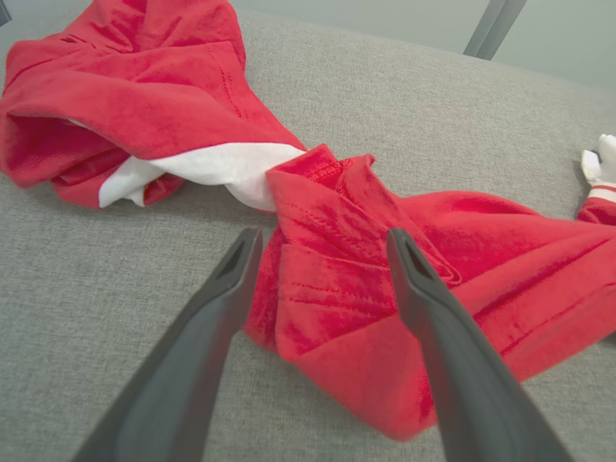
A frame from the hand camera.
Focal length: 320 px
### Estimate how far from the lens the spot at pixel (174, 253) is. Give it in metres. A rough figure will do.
0.16 metres from the camera.

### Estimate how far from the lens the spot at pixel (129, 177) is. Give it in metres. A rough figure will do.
0.14 metres from the camera.

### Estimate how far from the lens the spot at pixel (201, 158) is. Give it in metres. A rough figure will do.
0.14 metres from the camera.

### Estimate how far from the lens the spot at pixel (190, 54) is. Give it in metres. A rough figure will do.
0.20 metres from the camera.

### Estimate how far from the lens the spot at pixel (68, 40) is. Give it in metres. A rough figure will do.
0.19 metres from the camera.

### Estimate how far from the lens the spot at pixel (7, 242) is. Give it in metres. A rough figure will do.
0.15 metres from the camera.

